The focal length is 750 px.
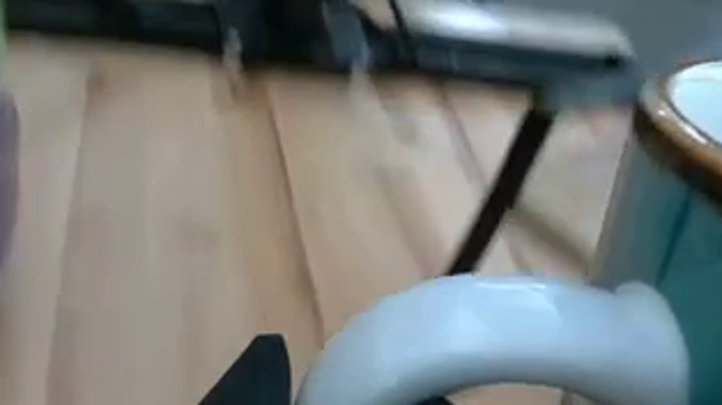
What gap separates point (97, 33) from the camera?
56.9cm

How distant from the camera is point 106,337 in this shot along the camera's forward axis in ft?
1.148

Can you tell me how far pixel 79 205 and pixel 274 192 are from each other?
0.415 feet

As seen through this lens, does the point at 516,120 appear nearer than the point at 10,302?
No

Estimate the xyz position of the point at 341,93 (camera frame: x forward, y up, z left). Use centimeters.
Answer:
(61.7, 8.8, 1.8)

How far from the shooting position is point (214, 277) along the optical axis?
40.6 cm

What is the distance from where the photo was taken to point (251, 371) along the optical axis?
0.089m

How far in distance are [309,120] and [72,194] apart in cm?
20.2

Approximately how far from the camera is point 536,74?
0.702 metres

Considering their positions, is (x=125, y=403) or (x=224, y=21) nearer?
(x=125, y=403)

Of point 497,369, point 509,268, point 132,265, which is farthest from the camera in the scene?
point 509,268

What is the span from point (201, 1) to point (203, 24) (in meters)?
0.054

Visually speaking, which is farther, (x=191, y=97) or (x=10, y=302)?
(x=191, y=97)

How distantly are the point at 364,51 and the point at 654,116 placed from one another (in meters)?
0.541

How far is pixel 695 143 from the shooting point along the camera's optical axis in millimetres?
92

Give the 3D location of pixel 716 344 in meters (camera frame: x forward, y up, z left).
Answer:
(0.088, -0.016, -0.038)

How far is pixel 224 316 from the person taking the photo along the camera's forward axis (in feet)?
1.261

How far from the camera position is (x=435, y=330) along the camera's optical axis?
7.9 centimetres

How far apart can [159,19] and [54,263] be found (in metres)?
0.272

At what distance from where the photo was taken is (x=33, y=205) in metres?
0.409

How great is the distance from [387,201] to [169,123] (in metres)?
0.162

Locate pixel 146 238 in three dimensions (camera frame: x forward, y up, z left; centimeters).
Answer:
(41.4, -2.0, 12.3)

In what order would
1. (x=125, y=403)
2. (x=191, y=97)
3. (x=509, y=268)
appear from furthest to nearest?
1. (x=191, y=97)
2. (x=509, y=268)
3. (x=125, y=403)
